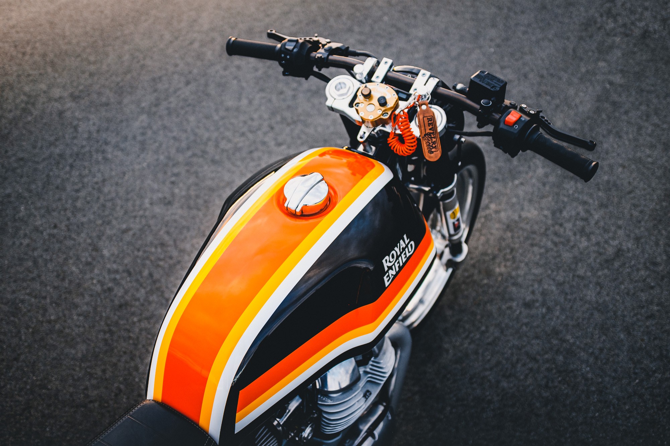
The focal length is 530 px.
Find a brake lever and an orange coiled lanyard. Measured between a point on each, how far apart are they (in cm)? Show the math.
Brake lever: at (555, 130), depth ≈ 92.4 cm
Orange coiled lanyard: at (404, 132), depth ≈ 94.6 cm
Difference in the image plane ≈ 26.0 cm
Depth difference = 94.6 - 92.4 = 2.2 cm
Distance = √(difference in the image plane² + depth difference²) = √(26.0² + 2.2²) = 26.1 cm
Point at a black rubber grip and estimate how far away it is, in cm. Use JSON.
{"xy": [562, 156], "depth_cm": 90.2}
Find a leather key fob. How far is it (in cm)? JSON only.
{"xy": [428, 132], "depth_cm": 94.6}
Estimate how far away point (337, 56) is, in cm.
110.9
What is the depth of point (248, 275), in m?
0.917
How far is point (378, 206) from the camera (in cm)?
100.6
